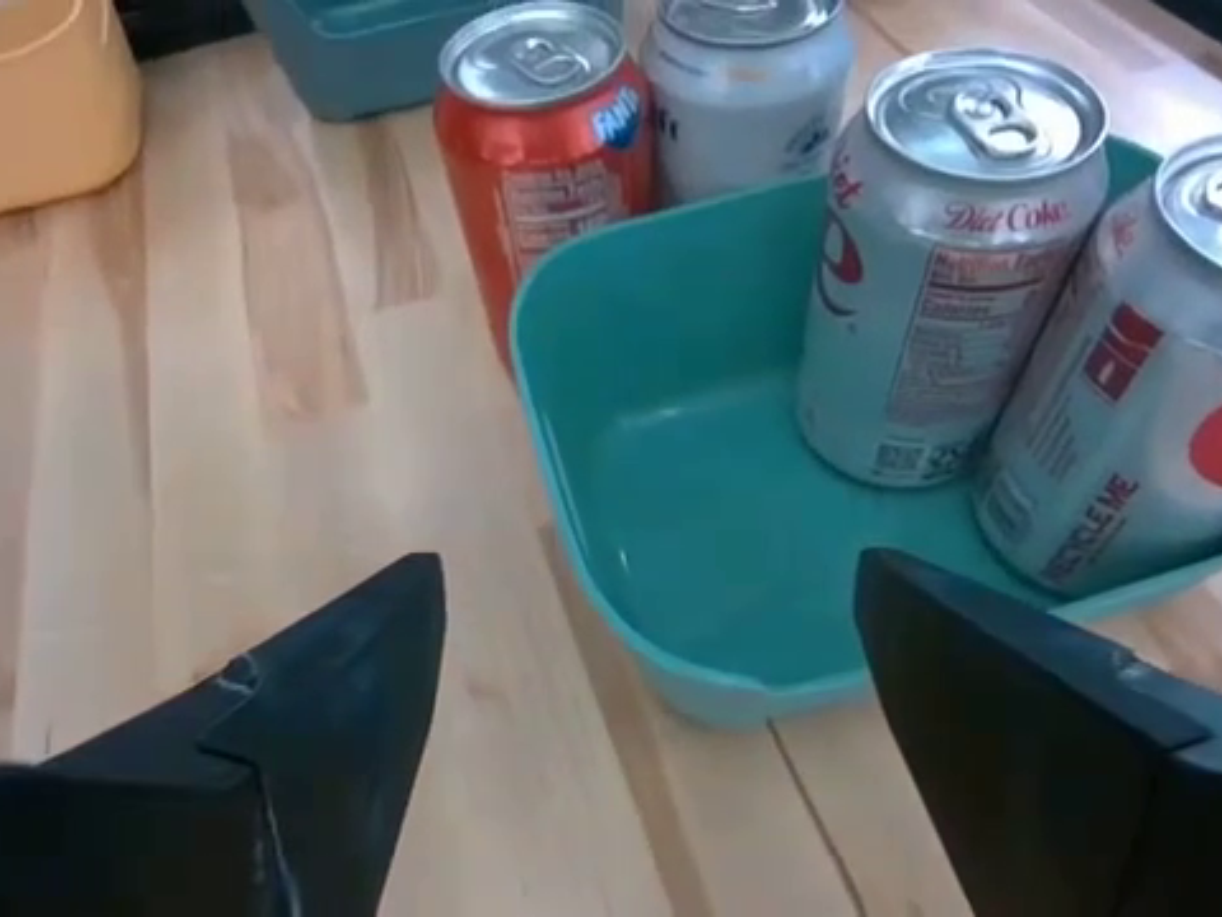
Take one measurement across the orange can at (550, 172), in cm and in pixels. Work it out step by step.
Physical size ≈ 6.2 cm
Edge pixels: (454, 199), (653, 145)
Size in pixels = √((653 - 454)² + (199 - 145)²) = 206 px
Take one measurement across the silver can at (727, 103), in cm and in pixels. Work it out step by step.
Physical size ≈ 5.4 cm
Edge pixels: (655, 103), (841, 103)
Size in pixels = 841 - 655 = 186 px
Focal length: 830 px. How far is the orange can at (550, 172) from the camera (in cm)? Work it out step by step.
Depth = focal length × physical size / size in pixels = 830 × 6.2 / 206 = 25.0 cm
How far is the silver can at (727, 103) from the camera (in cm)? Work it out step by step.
Depth = focal length × physical size / size in pixels = 830 × 5.4 / 186 = 24.1 cm
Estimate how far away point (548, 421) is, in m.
0.245
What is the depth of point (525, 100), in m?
0.222
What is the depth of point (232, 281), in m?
0.374
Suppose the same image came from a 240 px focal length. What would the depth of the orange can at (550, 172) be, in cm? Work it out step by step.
Depth = focal length × physical size / size in pixels = 240 × 6.2 / 206 = 7.2 cm
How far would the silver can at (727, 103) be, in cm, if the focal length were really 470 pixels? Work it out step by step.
Depth = focal length × physical size / size in pixels = 470 × 5.4 / 186 = 13.6 cm
